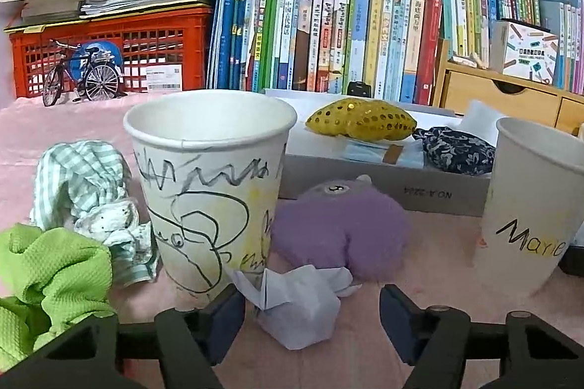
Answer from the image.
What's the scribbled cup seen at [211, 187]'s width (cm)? 5.8 cm
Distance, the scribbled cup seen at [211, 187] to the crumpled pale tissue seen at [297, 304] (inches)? 2.2 in
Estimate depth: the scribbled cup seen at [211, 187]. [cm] 13.3 cm
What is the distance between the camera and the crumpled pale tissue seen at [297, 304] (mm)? 144 mm
